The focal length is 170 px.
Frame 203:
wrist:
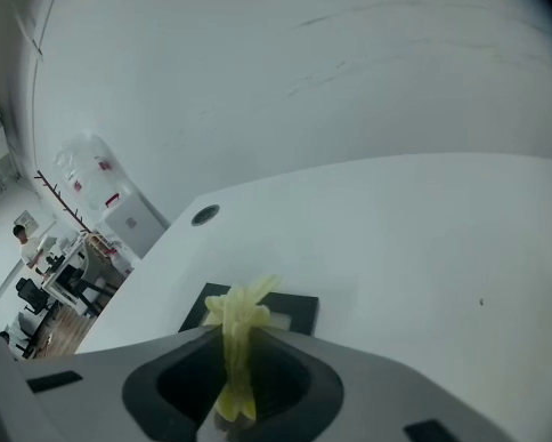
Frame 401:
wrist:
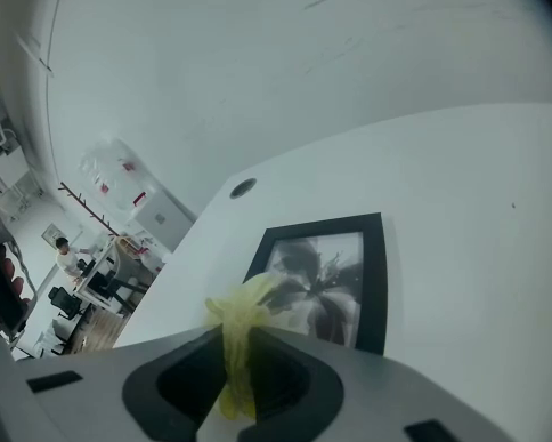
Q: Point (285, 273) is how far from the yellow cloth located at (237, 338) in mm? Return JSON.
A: {"answer_mm": 69}
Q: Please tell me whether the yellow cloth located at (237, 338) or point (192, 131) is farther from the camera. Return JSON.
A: {"answer": "point (192, 131)"}
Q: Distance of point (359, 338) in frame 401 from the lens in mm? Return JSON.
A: {"answer_mm": 86}
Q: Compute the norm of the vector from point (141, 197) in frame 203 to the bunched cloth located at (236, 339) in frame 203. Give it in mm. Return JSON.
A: {"answer_mm": 1187}
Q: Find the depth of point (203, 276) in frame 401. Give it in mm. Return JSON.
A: {"answer_mm": 215}
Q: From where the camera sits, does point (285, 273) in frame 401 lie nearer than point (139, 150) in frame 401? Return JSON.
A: {"answer": true}
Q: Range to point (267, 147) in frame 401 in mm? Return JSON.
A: {"answer_mm": 657}
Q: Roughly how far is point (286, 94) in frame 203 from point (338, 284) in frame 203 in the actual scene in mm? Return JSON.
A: {"answer_mm": 520}
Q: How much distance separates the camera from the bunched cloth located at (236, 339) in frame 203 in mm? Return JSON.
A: {"answer_mm": 90}
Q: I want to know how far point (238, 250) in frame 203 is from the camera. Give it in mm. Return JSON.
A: {"answer_mm": 219}
